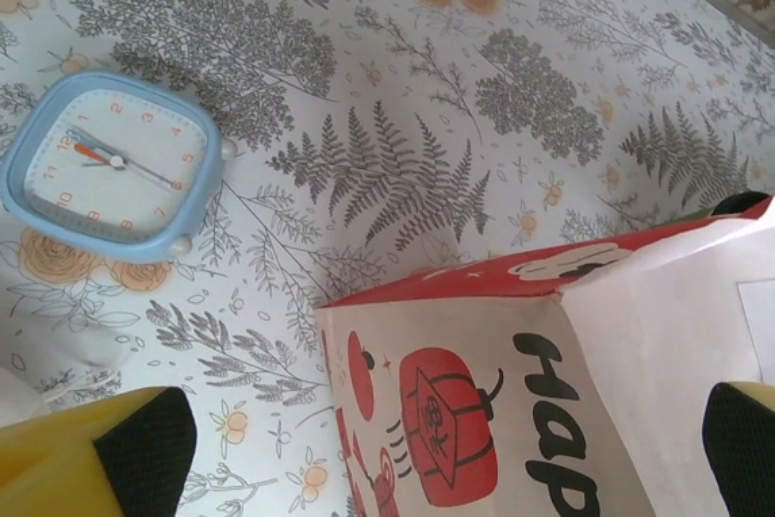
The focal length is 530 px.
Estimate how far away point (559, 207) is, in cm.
41.6
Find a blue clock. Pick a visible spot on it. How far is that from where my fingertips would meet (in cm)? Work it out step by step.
Where the fingertips would meet: at (447, 408), depth ≈ 9.4 cm
Blue clock: at (112, 168), depth ≈ 27.3 cm
Forward = object depth − fingertip depth = 27.3 − 9.4 = 17.9 cm
Right of the fingertips ≈ -17.1 cm
Down from the fingertips ≈ -5.9 cm
Distance = √(forward² + right² + down²) = √(17.9² + (-17.1)² + (-5.9)²) = 25.4 cm
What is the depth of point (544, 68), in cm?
43.3
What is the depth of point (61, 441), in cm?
7.1
